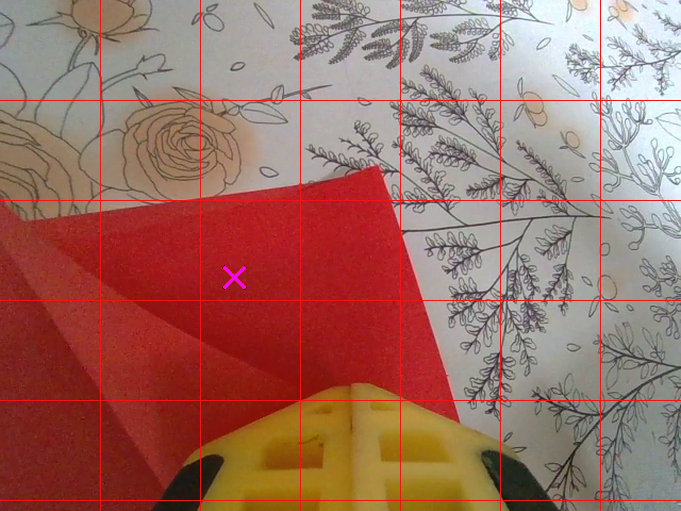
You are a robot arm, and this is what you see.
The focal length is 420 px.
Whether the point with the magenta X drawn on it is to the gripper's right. no
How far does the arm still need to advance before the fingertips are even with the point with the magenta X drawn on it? 0.012 metres.
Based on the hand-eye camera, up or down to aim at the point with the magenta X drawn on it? Up, toward the point with the magenta X drawn on it.
